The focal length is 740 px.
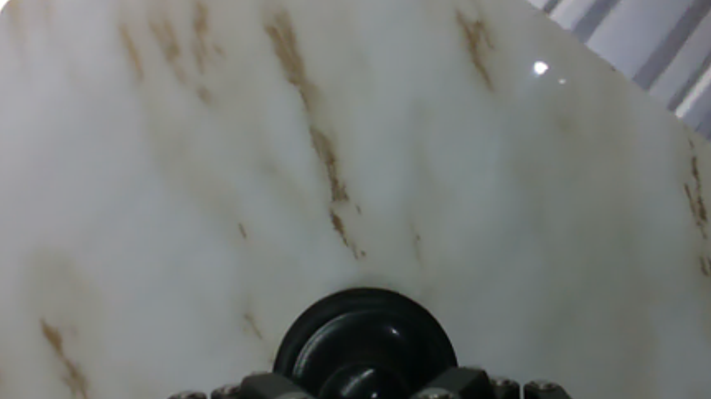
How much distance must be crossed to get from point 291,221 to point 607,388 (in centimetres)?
17.2

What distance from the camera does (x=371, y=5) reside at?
0.375 metres

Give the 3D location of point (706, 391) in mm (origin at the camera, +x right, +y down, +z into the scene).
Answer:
(169, 92, 359)

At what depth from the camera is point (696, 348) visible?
36.0cm

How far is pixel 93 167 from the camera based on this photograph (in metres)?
0.367

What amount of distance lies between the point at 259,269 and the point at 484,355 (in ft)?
0.381

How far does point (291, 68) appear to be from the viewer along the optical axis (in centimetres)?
37.2

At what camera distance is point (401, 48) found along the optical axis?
373mm

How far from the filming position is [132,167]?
1.205ft

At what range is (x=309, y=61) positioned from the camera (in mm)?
372

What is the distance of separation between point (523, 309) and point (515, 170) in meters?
0.068

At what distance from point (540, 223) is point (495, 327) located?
0.182ft

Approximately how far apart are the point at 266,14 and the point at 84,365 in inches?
7.51

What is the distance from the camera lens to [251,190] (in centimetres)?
36.7

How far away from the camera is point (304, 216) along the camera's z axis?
366 millimetres

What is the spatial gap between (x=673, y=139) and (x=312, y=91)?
0.182 meters

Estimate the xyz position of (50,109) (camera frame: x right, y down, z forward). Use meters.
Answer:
(-0.149, -0.044, 0.370)

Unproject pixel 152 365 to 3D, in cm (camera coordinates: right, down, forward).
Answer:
(-9.6, 7.8, 35.9)
